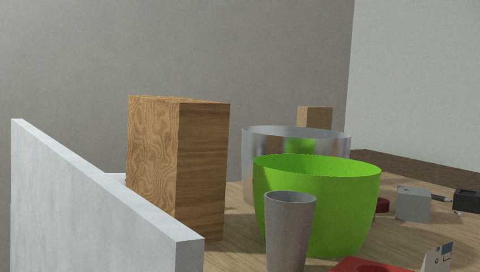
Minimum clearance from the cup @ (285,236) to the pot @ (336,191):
1.0 centimeters
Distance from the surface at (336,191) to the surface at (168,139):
24.8 centimeters
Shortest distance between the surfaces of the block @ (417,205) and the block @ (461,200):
8.6 centimeters
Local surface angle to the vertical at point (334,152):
2 deg
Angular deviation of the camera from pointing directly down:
83 deg
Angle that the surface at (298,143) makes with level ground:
89 deg
